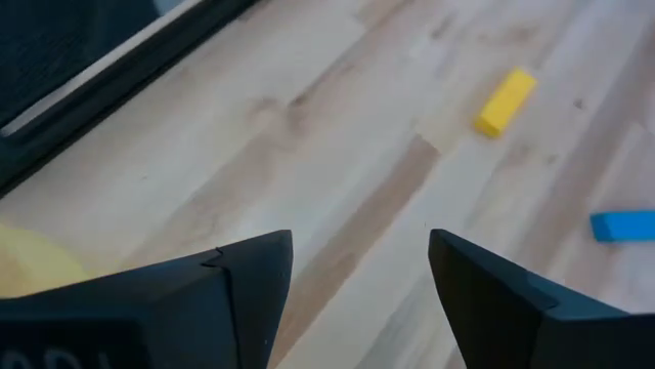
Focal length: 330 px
To get to the yellow bar @ (505, 101) in this view, which way must the blue bar @ (621, 224) slide, left or right?
left
To land on the blue bar @ (621, 224), should the yellow bar @ (505, 101) move up or down on screen?
down
